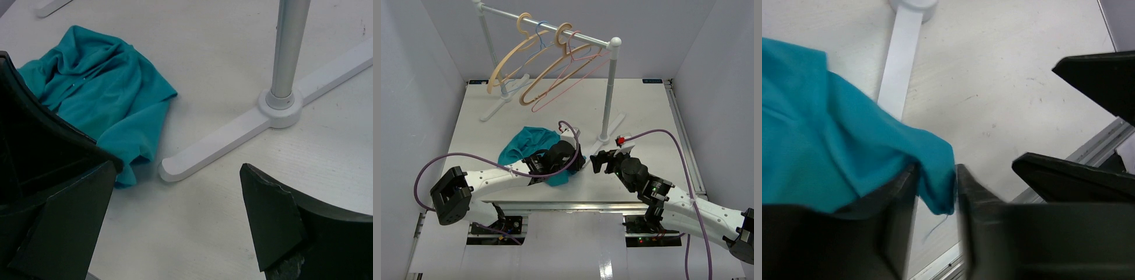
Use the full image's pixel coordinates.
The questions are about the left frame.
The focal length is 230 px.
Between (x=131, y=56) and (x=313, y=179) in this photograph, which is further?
(x=131, y=56)

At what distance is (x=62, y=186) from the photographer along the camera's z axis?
99 millimetres

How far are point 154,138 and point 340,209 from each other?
0.257 m

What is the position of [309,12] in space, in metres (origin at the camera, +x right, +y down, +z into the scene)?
(0.210, -0.223, 0.385)

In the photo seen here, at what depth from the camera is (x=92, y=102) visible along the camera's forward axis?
36.5 cm

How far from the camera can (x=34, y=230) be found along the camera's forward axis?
0.235 ft

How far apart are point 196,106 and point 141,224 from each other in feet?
0.623

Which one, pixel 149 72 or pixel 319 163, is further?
pixel 149 72

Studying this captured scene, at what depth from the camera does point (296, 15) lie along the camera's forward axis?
18.4 centimetres

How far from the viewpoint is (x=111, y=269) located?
0.945 ft

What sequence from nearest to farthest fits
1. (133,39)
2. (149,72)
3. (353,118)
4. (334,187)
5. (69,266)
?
(69,266), (334,187), (353,118), (149,72), (133,39)

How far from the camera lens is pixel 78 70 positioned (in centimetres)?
39.8

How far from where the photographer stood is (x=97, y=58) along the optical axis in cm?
39.6

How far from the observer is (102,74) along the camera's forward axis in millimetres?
390

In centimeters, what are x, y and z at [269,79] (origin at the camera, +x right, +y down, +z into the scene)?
(12.7, -9.8, 34.9)

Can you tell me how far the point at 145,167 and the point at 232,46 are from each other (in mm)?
251

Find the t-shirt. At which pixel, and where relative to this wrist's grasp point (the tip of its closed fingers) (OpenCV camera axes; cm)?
(111, 99), offset (-11.0, -8.5, 20.4)

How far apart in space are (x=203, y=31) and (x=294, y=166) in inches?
11.39
